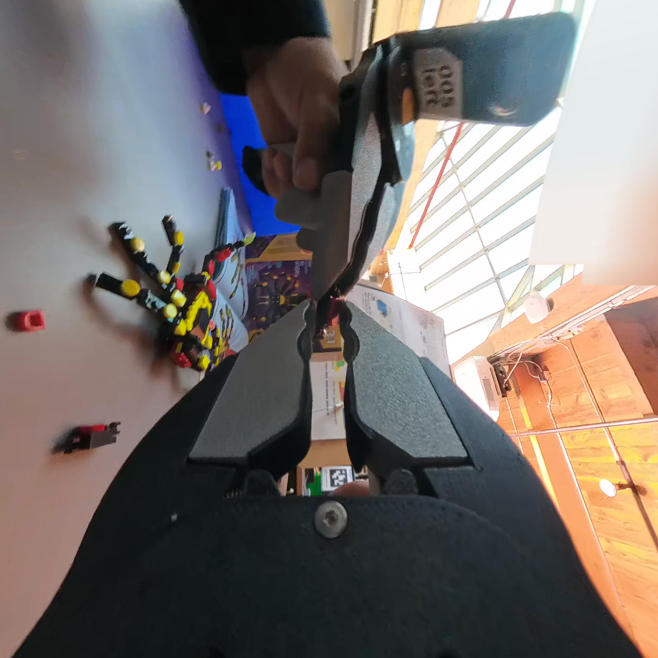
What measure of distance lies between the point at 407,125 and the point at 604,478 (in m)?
3.821

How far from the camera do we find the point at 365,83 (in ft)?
0.442

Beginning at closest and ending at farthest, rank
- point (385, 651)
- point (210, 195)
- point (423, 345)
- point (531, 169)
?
point (385, 651)
point (210, 195)
point (423, 345)
point (531, 169)

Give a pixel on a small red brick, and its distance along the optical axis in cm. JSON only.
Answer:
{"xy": [26, 319], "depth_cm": 9.9}

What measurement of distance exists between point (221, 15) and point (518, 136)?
6.469 meters

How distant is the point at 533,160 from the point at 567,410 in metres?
4.149

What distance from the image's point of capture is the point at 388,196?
18.0 centimetres

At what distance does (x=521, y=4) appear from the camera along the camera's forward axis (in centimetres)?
335.2

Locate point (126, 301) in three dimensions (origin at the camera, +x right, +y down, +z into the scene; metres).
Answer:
(-0.116, -0.016, 0.158)

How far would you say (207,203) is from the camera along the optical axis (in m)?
0.285

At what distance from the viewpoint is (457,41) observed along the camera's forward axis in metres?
0.152

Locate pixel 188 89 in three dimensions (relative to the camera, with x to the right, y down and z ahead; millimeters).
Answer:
(-128, -218, 251)

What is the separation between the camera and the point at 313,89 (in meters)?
0.160

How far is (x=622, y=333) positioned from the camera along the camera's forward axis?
2.215 meters

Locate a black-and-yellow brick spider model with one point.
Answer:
(178, 302)

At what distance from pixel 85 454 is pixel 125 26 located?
0.243 m

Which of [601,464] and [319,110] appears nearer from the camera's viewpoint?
[319,110]

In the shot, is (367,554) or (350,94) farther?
(350,94)

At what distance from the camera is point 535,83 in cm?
14.4
